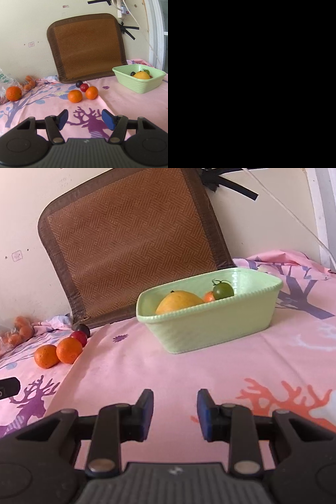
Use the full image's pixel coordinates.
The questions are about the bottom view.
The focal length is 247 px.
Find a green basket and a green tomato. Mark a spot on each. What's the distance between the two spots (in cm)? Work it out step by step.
Green basket: at (213, 329), depth ≈ 25.8 cm
Green tomato: at (223, 289), depth ≈ 29.7 cm
Difference in the image plane ≈ 5.4 cm
Depth difference = 29.7 − 25.8 = 3.9 cm
Distance = √(difference in the image plane² + depth difference²) = √(5.4² + 3.9²) = 6.7 cm
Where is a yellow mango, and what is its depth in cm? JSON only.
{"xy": [180, 301], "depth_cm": 25.9}
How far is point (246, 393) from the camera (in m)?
0.188
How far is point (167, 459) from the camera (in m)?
0.150
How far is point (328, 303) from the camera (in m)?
0.290
